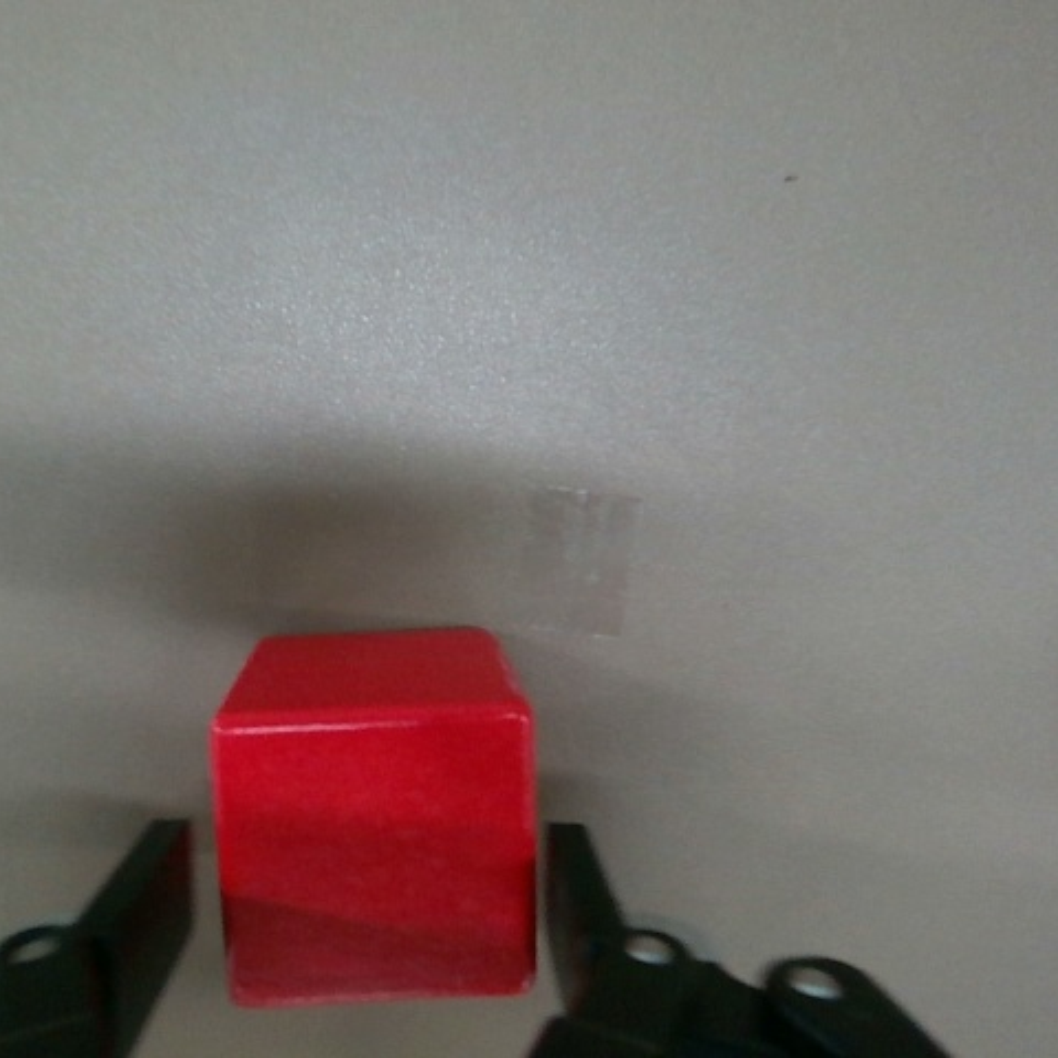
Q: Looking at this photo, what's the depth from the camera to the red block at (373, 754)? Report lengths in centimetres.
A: Depth: 13.2 centimetres.
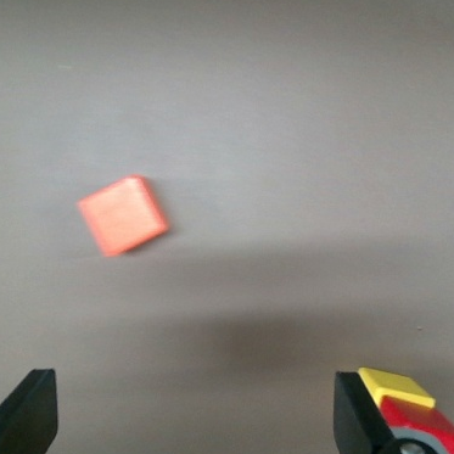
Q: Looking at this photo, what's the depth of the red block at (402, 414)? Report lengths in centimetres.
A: Depth: 35.5 centimetres.
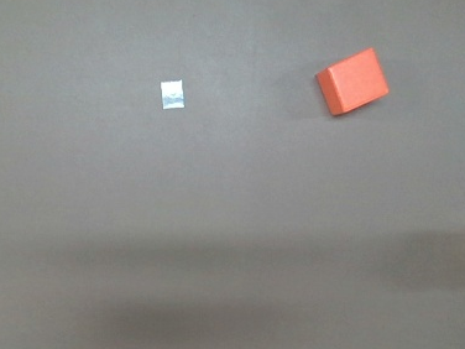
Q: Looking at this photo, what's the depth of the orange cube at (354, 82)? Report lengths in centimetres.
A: Depth: 48.2 centimetres.
